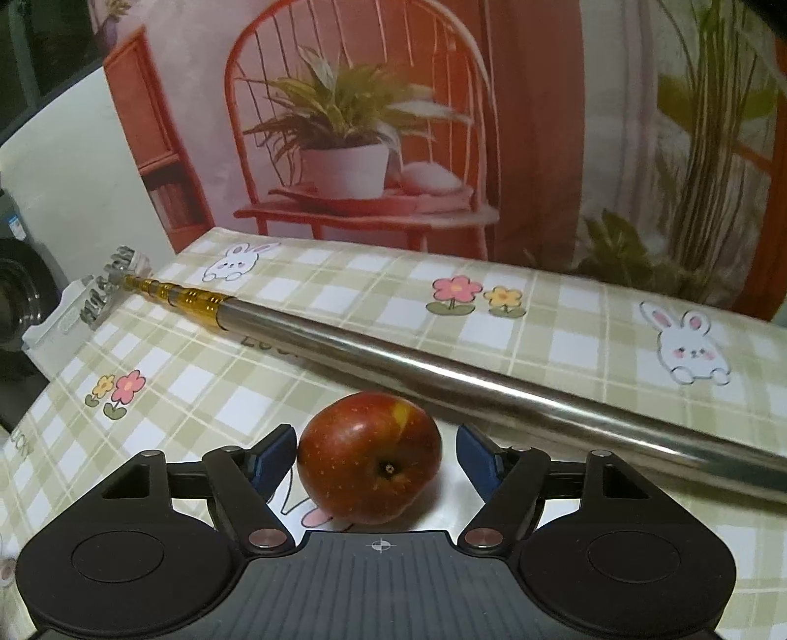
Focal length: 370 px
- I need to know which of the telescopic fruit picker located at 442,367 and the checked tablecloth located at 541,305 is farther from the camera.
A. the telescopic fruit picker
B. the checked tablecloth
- B.
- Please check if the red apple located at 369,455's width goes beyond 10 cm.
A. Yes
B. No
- B.
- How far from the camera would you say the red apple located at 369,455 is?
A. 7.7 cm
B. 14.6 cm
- B.
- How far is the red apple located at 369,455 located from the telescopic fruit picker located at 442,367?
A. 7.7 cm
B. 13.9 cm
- A.
